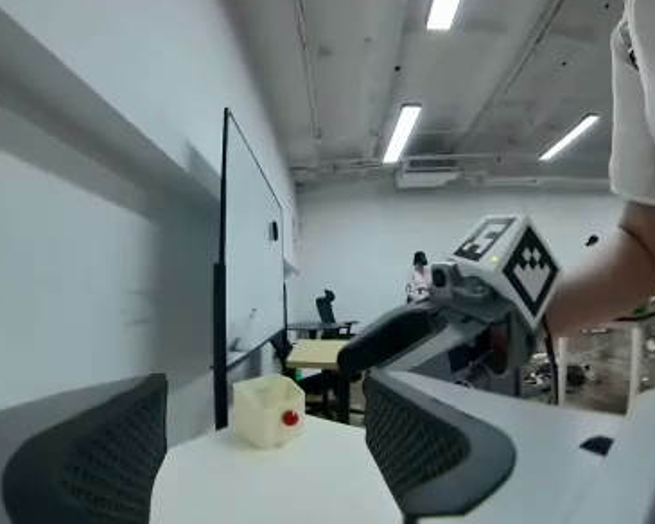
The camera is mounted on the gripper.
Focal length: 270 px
- I'd like the distance from the camera to point column 453, row 158. (Unit: feet) Number only.
= 14.7
- I need to know which of point column 393, row 205 and point column 11, row 205 is farther from the camera.
= point column 393, row 205
- Which lies at a shorter distance from the camera: point column 36, row 248 or point column 128, row 275?
= point column 36, row 248
- the depth at point column 262, row 54, in feet? Number only.
= 6.9
